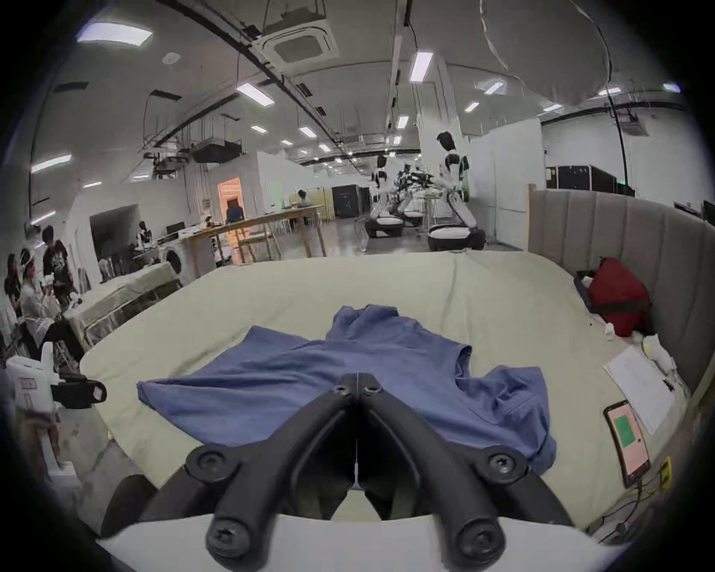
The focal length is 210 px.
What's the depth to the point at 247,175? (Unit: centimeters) 594 centimeters
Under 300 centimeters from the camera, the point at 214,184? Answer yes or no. no
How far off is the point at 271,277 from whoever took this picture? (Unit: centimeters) 91 centimeters
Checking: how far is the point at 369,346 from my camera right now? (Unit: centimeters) 39 centimeters
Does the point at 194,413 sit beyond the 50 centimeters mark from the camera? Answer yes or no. no
